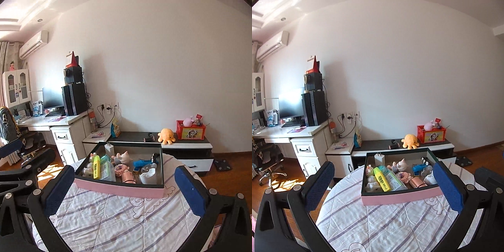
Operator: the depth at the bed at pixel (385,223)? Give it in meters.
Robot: 0.23 m
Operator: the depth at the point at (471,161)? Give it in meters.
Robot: 1.35 m
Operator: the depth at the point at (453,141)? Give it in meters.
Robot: 1.56 m
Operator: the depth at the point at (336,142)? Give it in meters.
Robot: 1.39 m
